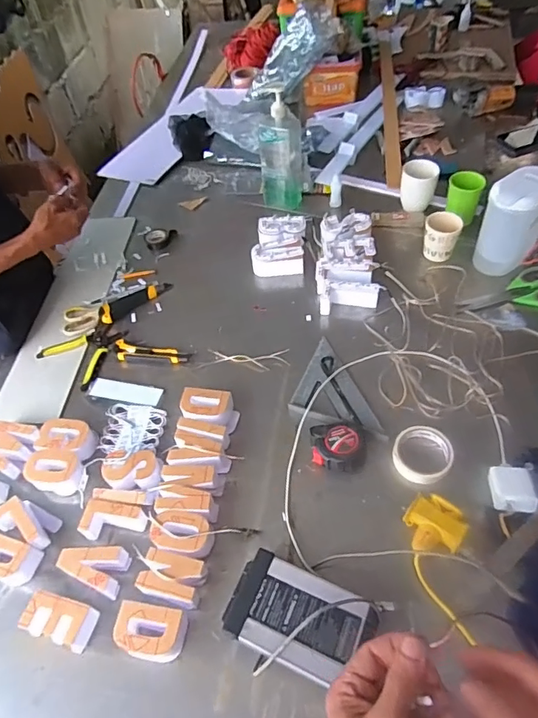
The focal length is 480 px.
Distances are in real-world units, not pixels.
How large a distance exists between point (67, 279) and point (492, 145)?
1338 millimetres

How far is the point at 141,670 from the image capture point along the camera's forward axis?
646mm

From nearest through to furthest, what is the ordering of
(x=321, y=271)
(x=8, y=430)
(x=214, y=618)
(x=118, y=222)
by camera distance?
(x=214, y=618) < (x=8, y=430) < (x=321, y=271) < (x=118, y=222)

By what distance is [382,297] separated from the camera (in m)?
0.974

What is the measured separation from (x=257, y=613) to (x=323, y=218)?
2.773 ft

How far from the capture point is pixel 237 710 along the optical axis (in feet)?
1.973

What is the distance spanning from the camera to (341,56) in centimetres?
154.3

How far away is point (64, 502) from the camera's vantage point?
807 millimetres

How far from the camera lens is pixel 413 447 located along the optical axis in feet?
2.599

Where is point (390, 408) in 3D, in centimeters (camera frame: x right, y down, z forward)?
(21.3, 8.7, 84.8)

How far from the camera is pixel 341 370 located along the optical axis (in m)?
0.892

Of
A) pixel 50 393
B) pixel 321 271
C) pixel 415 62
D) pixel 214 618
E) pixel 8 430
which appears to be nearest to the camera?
pixel 214 618

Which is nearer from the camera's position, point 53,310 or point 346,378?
point 346,378

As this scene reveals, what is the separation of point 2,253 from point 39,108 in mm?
1799

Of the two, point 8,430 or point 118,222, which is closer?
point 8,430

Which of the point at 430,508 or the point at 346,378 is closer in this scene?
the point at 430,508

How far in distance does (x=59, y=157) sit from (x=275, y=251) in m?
1.983

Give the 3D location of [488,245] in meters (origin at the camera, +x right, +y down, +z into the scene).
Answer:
(0.467, -0.242, 1.024)

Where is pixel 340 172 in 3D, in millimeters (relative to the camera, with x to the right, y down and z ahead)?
(185, -482, 1248)

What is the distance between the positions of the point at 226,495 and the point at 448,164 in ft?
3.872

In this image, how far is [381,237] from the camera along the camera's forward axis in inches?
46.53

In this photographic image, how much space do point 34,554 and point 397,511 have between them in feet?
1.807

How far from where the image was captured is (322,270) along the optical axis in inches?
40.08
